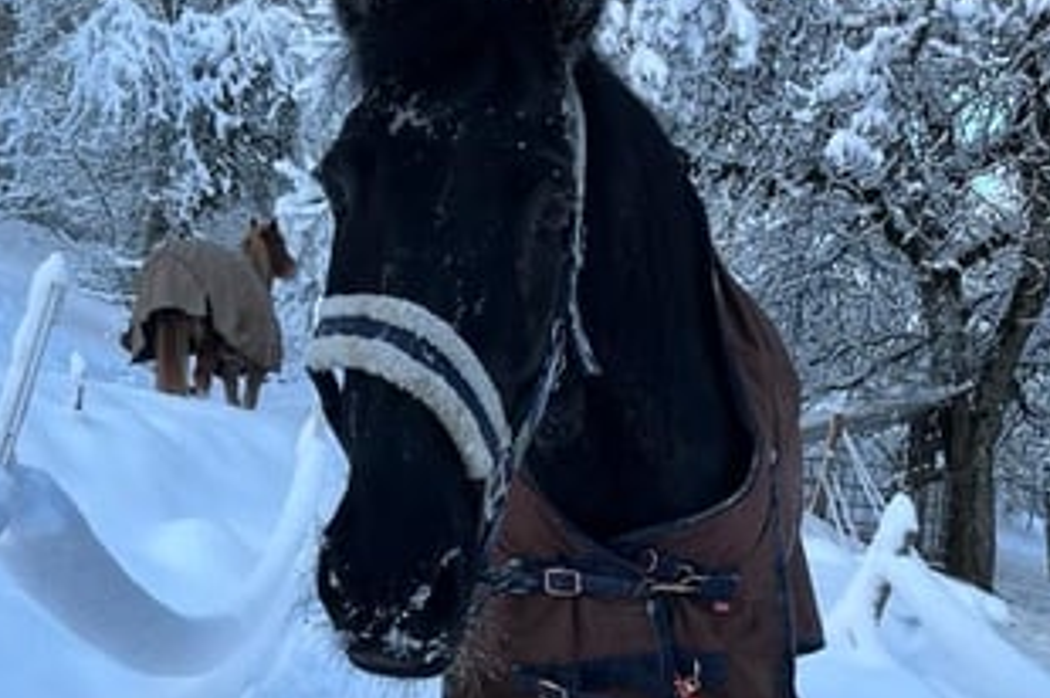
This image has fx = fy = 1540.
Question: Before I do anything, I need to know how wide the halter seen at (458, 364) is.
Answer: About 28 centimeters

